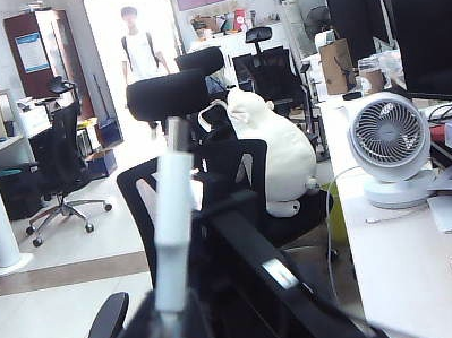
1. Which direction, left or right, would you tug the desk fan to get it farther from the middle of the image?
Right.
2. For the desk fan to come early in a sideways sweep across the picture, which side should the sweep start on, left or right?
Right.
